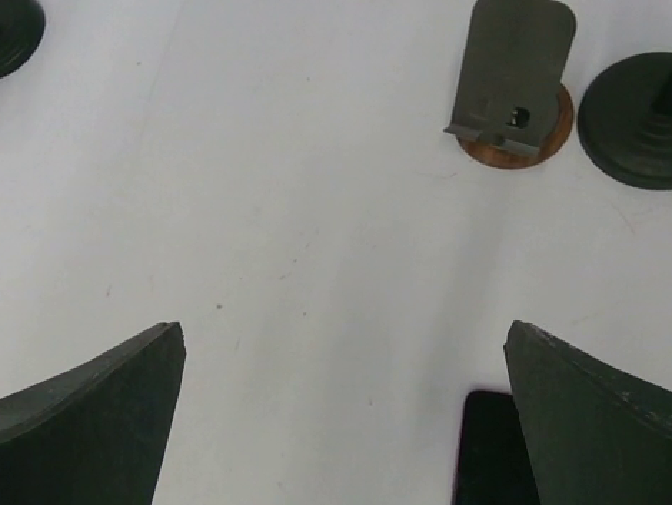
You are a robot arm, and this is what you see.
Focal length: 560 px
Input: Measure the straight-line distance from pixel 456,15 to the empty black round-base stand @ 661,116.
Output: ~19.6 cm
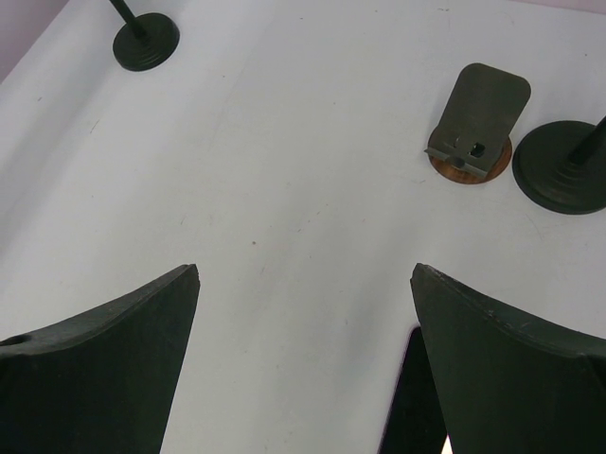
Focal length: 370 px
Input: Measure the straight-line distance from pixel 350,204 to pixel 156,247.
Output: ~25.4 cm
